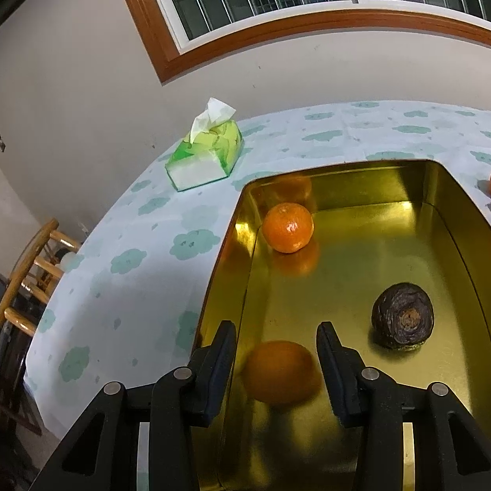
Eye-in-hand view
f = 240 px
Query: gripper aperture needed for the orange fruit @ x=288, y=224? Tell me briefly.
Result: Approximately 4.1 centimetres.
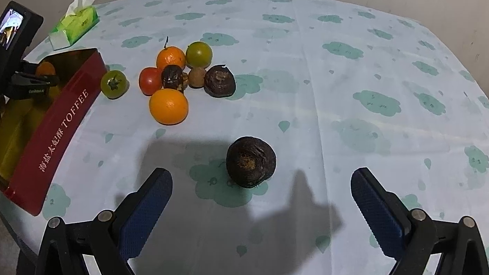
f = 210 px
Query: gripper aperture needed for the dark fruit @ x=250, y=159? Tell me briefly.
Result: Approximately 3.9 centimetres.
